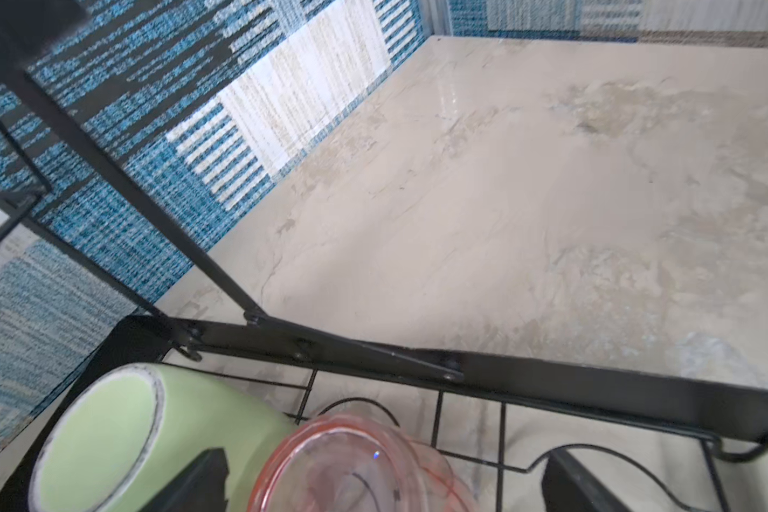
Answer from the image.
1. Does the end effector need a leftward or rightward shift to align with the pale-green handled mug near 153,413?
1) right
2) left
2)
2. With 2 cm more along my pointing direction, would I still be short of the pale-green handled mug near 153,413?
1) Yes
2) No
1)
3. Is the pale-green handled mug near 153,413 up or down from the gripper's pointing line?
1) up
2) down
2)
